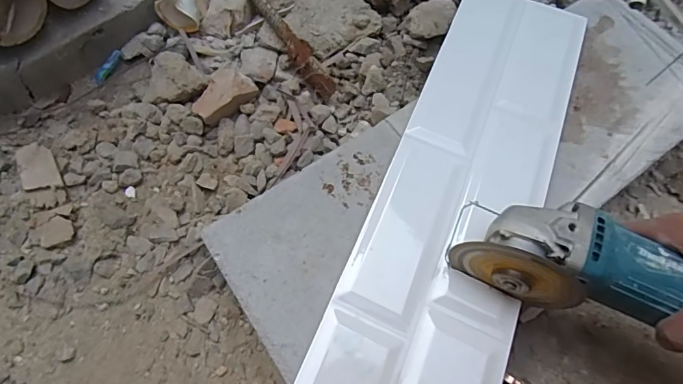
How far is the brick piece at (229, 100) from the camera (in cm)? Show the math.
Edge pixels: (249, 78), (203, 123)
True span ≈ 7.9 cm
Apparent span = √((249 − 203)² + (123 − 78)²) = 64 px
Focal length ≈ 450 px
Depth = focal length × true span / apparent span = 450 × 7.9 / 64 = 55.5 cm
